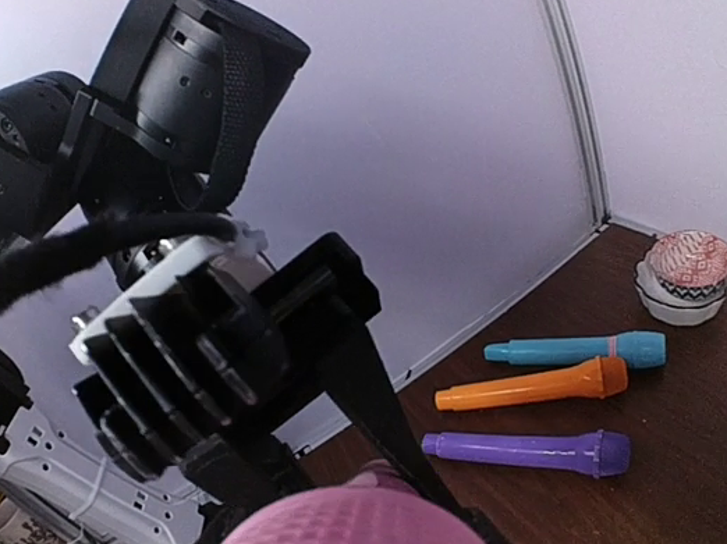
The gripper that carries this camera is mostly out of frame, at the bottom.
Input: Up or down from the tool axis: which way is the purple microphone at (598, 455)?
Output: Down
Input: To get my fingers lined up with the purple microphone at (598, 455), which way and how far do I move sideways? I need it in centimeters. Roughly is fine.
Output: 24 centimeters right
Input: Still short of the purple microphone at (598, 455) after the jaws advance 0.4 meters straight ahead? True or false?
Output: False
